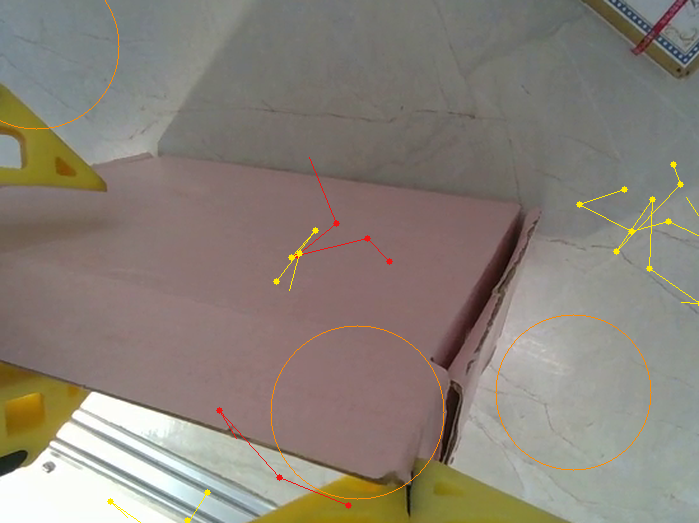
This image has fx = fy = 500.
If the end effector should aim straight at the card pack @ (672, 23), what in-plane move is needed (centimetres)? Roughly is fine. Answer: 9 centimeters right, then 8 centimeters up
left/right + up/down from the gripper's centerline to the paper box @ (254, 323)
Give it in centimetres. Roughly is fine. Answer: 3 centimeters left, then 2 centimeters up
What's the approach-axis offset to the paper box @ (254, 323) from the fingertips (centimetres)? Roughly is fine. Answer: 3 centimeters
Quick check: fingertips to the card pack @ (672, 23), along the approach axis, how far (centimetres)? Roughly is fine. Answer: 12 centimeters
